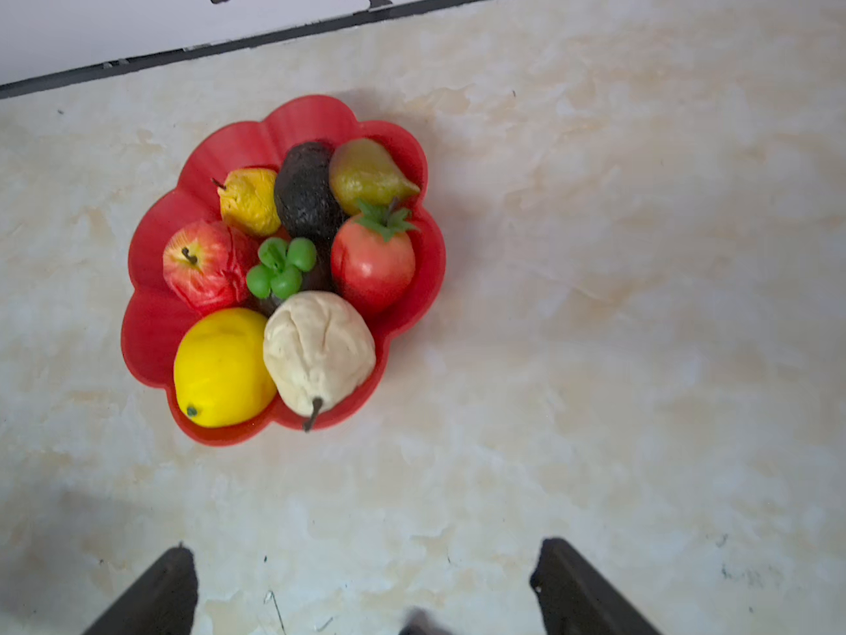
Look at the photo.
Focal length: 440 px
Question: With pixel columns counted from the left edge, is the yellow toy lemon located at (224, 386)'s column minus the centre column positive or negative?
Answer: negative

Question: After mirroring the image left-to-right, on which side of the gripper, left or right, would the yellow toy lemon sit?
Answer: right

Question: Would someone who claims the red scalloped fruit bowl located at (250, 144) lies left of the image centre be mistaken?
Answer: no

